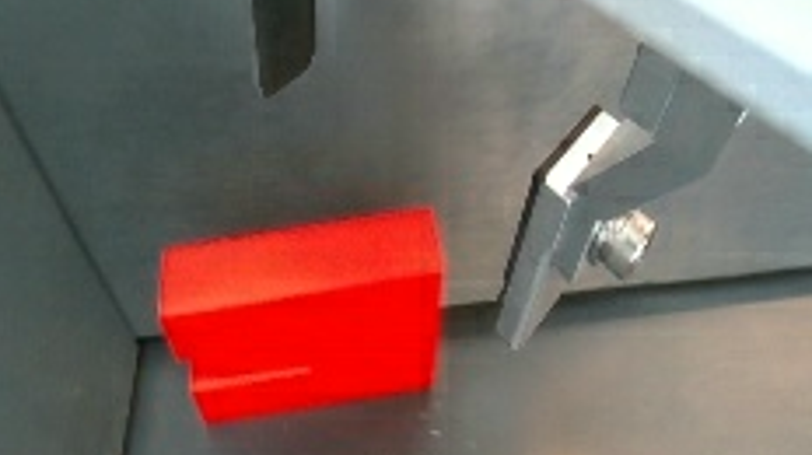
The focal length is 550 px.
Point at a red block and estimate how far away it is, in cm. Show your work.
Location: (330, 313)
Edges: (168, 338), (438, 296)
Size in the image = sqrt((438 - 168)**2 + (338 - 296)**2) = 273 px
Actual size ~ 9.9 cm
Depth = focal length * actual size / size in the image = 550 * 9.9 / 273 = 19.9 cm
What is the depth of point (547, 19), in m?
0.24
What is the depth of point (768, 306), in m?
0.25
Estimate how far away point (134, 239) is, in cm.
24.5
